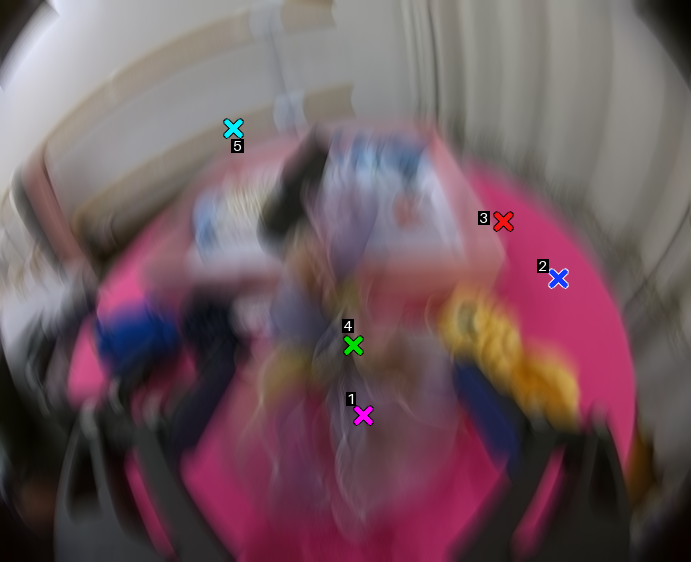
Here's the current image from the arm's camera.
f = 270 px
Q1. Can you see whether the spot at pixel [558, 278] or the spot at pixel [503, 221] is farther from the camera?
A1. spot at pixel [503, 221]

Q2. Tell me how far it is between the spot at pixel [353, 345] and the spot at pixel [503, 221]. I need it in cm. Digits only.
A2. 20.5

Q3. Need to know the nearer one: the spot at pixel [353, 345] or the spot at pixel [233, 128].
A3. spot at pixel [353, 345]

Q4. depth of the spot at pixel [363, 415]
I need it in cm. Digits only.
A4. 9.6

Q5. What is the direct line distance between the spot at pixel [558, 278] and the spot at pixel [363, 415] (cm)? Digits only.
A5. 18.7

